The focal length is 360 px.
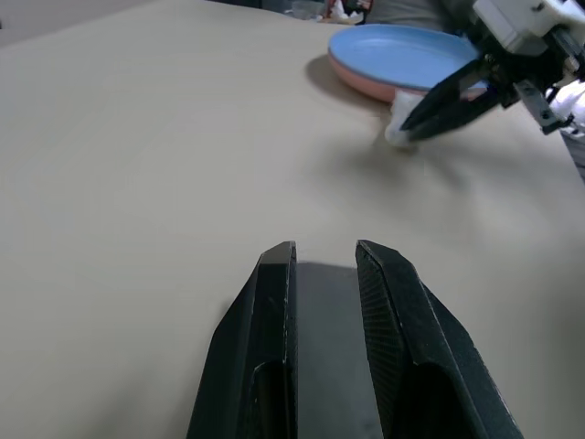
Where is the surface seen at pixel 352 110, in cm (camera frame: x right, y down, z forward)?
(5.5, -10.5, 34.0)

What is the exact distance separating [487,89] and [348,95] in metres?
0.148

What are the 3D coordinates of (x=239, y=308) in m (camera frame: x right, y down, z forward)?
(-0.010, 0.017, 0.070)

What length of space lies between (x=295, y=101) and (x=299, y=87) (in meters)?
0.034

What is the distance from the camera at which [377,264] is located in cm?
7.8

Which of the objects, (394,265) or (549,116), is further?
(549,116)

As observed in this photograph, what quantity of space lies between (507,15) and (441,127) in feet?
0.266

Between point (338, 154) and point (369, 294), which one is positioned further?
point (338, 154)

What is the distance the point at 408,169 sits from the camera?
273 millimetres

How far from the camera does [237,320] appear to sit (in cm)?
6.7

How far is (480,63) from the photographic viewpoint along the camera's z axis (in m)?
0.239

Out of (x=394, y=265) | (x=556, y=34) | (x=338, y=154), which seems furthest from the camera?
(x=338, y=154)

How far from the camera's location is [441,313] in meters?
0.067

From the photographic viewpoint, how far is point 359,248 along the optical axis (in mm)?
95

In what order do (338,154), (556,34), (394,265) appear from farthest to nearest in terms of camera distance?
(338,154) → (556,34) → (394,265)

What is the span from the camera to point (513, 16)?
199 millimetres

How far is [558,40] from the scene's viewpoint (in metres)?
0.191

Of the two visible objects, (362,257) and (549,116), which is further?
(549,116)

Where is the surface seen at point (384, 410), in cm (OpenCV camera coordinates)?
(1.8, 3.7, 7.0)

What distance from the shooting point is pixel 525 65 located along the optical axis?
21.7 cm

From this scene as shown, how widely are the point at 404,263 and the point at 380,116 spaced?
285 mm

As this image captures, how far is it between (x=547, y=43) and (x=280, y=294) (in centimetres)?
22.4

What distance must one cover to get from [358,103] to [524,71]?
0.156 meters
